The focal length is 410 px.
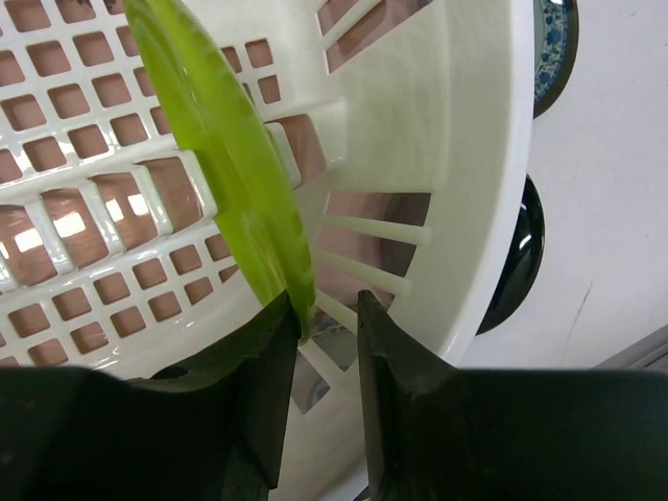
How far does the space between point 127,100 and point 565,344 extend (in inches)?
16.12

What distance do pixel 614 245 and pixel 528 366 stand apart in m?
0.15

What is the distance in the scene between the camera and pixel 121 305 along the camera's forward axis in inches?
9.43

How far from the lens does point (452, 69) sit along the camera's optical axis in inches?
5.97

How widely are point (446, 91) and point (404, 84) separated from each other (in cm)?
2.9

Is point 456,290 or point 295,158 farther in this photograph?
point 295,158

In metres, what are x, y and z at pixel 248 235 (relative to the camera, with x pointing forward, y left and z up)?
(0.207, 0.048, 0.006)

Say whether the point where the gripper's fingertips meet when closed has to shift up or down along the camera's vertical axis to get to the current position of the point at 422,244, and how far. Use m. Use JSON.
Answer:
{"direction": "up", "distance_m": 0.020}

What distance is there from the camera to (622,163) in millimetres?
390

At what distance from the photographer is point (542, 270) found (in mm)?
368

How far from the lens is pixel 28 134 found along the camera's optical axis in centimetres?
21.3

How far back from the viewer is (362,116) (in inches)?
8.55

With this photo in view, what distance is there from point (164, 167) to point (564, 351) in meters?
0.38

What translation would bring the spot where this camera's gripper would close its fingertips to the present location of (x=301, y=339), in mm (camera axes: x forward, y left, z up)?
(-1, 9, -14)

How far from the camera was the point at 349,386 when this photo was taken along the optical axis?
0.497 feet

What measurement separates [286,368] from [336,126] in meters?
0.15

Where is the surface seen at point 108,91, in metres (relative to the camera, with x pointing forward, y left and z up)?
(0.223, 0.130, 0.086)

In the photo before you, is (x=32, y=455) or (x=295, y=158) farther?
(x=295, y=158)

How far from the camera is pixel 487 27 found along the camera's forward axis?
0.14 metres

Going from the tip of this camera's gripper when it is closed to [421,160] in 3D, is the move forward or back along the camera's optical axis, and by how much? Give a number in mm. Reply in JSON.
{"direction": "forward", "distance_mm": 22}

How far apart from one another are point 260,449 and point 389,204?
129 mm

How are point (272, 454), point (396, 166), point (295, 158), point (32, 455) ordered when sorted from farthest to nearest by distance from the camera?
point (295, 158)
point (396, 166)
point (272, 454)
point (32, 455)

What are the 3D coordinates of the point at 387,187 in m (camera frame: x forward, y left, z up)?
(0.194, -0.021, 0.028)

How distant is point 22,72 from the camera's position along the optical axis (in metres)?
0.21

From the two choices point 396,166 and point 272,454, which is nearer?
point 272,454

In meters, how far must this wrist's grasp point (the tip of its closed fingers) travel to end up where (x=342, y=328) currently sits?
0.04

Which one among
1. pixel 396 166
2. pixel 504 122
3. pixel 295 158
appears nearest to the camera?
pixel 504 122
